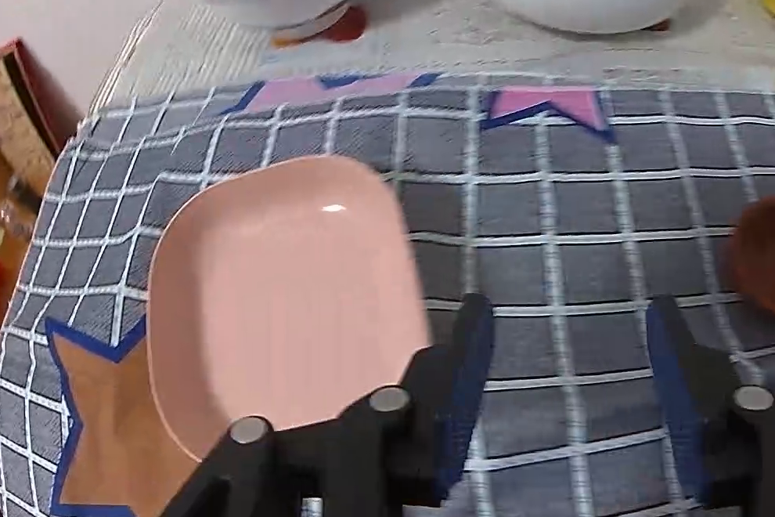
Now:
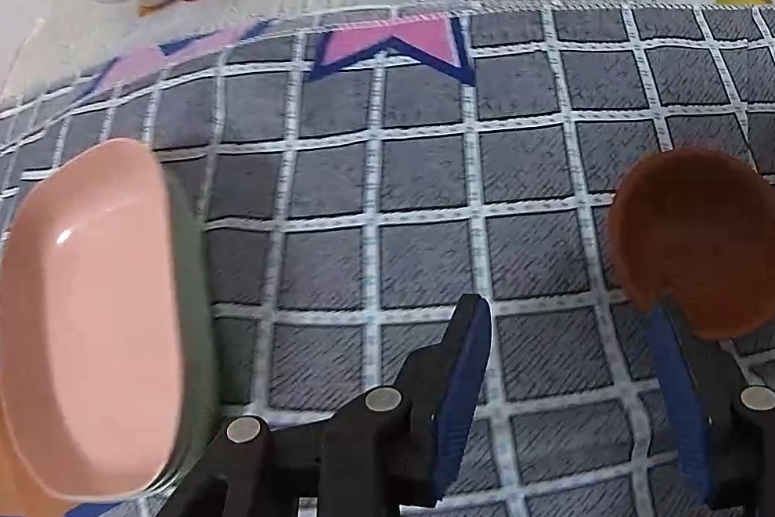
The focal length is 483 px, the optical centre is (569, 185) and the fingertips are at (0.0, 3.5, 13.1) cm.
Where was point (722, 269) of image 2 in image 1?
out of view
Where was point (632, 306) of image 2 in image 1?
[741, 305]
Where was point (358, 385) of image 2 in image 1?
[551, 359]
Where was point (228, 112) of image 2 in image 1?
[410, 147]
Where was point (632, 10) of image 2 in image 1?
[723, 94]
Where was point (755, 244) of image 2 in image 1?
out of view
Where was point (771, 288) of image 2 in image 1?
out of view
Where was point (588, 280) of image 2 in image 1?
[707, 286]
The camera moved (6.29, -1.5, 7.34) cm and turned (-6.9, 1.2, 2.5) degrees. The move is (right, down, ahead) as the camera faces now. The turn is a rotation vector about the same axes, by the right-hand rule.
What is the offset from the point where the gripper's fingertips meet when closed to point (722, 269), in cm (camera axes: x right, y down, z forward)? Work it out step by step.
Match in image 1: out of view, so can't triangulate
Estimated depth ≈ 16.9 cm
Right of the camera ≈ 5.6 cm
Down from the camera ≈ 3.1 cm
Offset = (right, down, depth) - fingertips = (5.6, 3.1, 16.9) - (0.0, 3.5, 13.1) = (5.6, -0.4, 3.8) cm
Between the fingers? no
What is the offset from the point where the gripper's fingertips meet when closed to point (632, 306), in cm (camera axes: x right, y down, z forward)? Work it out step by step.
Match in image 1: (741, 305)
Lens distortion: too large to triangulate
Estimated depth ≈ 17.5 cm
Right of the camera = (x - centre x) * depth / focal length = (632 - 569) * 17.5 / 483 = 2.3 cm
Down from the camera = (y - centre y) * depth / focal length = (306 - 185) * 17.5 / 483 = 4.4 cm
Offset = (right, down, depth) - fingertips = (2.3, 4.4, 17.5) - (0.0, 3.5, 13.1) = (2.3, 0.9, 4.4) cm
Between the fingers? no
